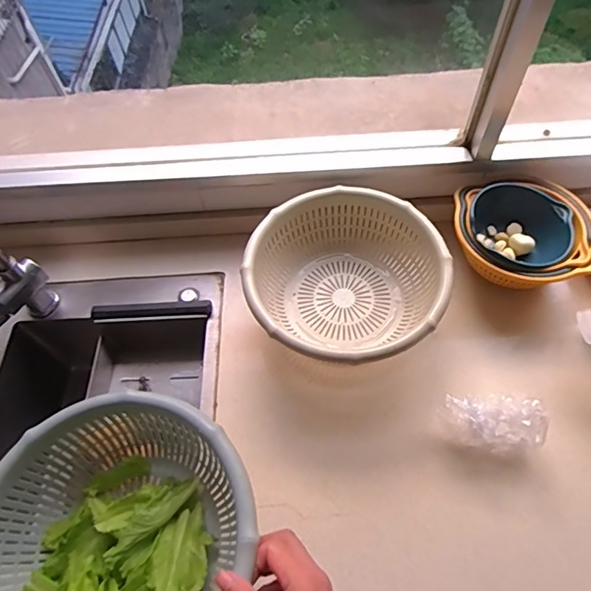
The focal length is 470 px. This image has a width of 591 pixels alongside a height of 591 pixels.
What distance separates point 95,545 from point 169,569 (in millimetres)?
109

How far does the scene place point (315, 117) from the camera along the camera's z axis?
824mm

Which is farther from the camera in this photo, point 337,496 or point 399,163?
point 399,163

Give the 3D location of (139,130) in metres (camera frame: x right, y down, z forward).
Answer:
(-0.285, -0.302, 0.850)

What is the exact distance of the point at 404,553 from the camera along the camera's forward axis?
0.550 meters

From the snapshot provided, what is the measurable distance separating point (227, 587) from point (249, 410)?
276 mm

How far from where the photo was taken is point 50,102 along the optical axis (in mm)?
926

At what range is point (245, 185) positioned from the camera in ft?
2.469

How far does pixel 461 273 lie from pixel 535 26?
33.3cm

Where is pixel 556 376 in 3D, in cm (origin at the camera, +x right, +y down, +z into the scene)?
(36.9, 11.5, 65.9)

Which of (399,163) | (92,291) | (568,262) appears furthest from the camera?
(92,291)

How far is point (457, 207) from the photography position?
2.338 feet

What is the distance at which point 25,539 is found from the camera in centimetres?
50.7

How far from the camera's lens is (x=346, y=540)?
56.1 centimetres

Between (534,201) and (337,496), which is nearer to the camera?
(337,496)

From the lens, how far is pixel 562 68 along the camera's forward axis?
881 millimetres

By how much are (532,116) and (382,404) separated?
0.557 meters

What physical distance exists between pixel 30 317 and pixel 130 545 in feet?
1.487

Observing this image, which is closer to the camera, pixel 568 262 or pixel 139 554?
pixel 139 554

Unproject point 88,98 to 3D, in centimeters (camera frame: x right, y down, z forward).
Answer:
(-39.7, -37.8, 89.4)

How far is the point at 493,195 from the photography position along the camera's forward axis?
0.702 m

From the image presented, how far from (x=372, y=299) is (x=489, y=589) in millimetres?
394

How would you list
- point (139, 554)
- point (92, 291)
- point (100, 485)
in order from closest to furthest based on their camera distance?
point (139, 554), point (100, 485), point (92, 291)
